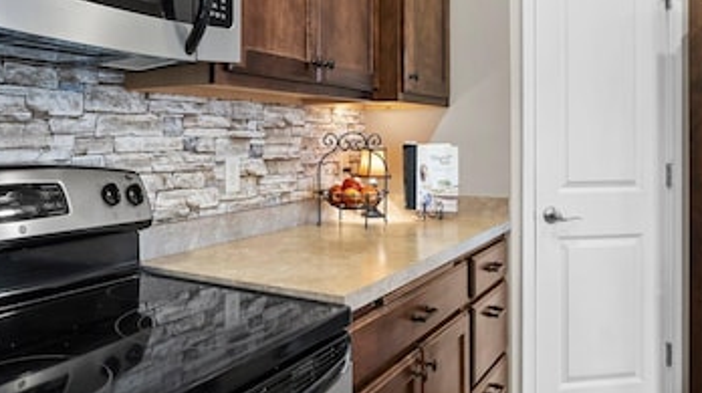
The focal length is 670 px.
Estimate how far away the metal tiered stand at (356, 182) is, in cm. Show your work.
Edges: (352, 130), (352, 220)
Real size ≈ 35.6 cm
Size in the image = 220 - 130 = 90 px
Distance from the camera = focal length · real size / size in the image = 670 · 35.6 / 90 = 265.0 cm
